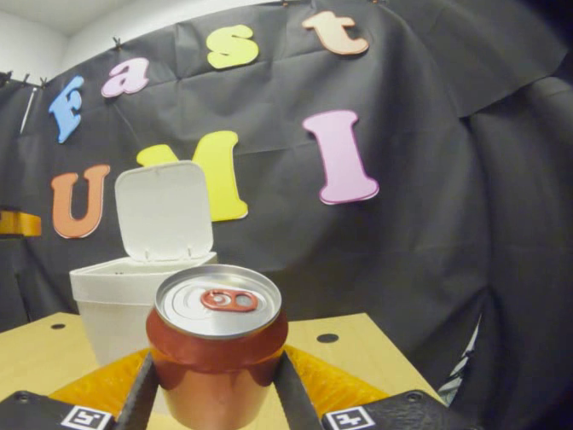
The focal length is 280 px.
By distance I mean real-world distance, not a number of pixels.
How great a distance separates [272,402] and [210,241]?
0.353 meters

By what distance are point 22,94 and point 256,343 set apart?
1.694 meters

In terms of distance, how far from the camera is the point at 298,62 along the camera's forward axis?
0.803 m

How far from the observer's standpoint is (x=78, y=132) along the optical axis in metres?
0.839

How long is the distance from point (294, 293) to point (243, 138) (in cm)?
54.6

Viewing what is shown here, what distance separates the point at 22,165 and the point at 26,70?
0.846 meters

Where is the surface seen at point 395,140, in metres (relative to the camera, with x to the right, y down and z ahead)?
(0.329, -0.244, 0.730)

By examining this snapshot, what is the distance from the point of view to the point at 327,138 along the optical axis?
751 millimetres

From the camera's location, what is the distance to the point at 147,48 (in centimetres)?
86.5

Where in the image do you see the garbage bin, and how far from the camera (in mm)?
[117,305], 281 mm

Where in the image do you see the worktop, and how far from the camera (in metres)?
(14, 361), 0.312 metres

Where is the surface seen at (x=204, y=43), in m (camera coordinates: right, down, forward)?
(-0.269, -0.778, 0.845)

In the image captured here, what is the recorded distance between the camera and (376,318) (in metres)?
0.743

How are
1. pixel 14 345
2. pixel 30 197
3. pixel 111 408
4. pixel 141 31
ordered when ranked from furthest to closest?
pixel 141 31
pixel 30 197
pixel 14 345
pixel 111 408

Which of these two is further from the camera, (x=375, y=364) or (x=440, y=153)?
(x=440, y=153)

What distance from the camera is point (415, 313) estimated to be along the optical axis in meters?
0.715

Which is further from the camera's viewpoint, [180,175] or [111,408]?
[180,175]

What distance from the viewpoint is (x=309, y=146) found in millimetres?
768

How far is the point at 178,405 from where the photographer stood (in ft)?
0.319

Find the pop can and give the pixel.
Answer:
(217,357)
